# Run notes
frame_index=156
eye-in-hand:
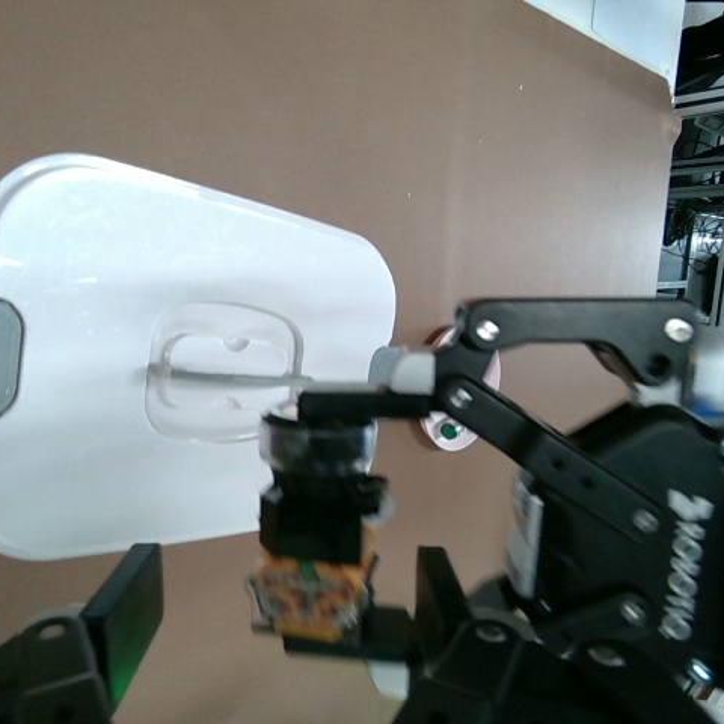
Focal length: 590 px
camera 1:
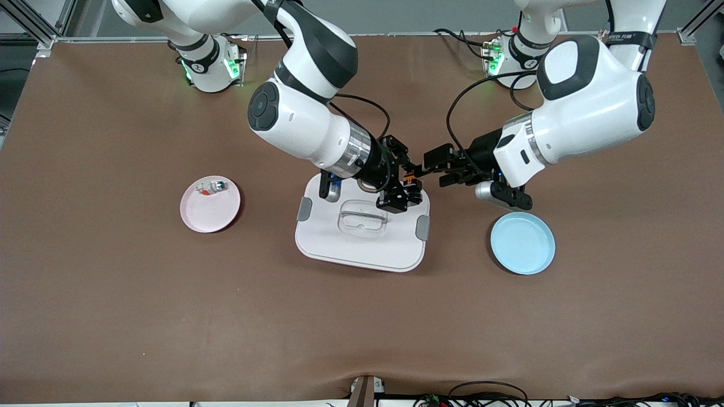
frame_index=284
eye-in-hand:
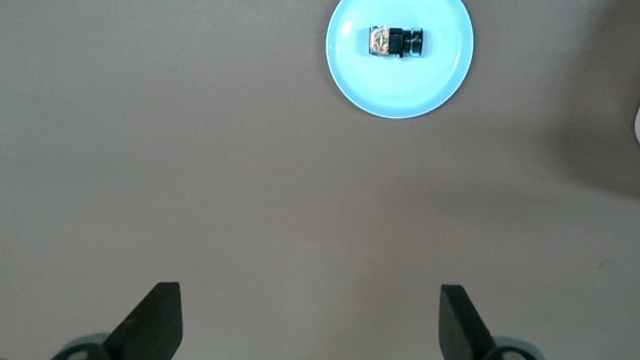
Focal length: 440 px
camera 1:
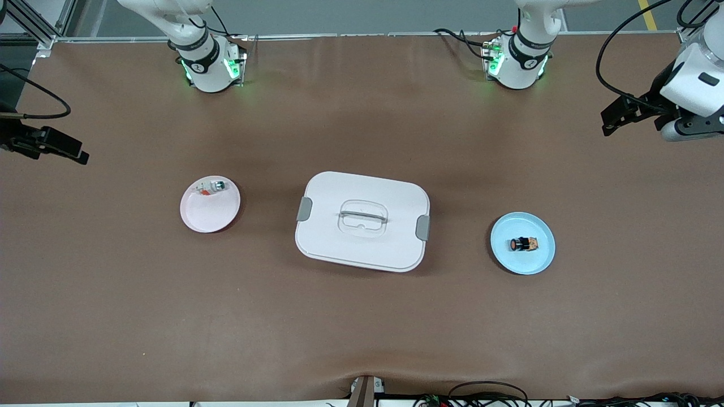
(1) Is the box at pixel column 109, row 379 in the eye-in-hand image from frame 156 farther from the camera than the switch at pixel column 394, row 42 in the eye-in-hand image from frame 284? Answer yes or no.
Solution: No.
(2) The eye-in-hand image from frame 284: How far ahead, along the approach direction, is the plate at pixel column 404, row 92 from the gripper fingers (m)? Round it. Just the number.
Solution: 0.42
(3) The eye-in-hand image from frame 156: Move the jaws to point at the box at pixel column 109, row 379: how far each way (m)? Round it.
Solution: 0.12 to the left; 0.04 up
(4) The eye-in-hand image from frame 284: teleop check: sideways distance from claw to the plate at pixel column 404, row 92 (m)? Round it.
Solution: 0.10 to the right
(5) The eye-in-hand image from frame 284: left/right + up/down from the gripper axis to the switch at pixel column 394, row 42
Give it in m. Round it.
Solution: 0.08 to the right; 0.15 up
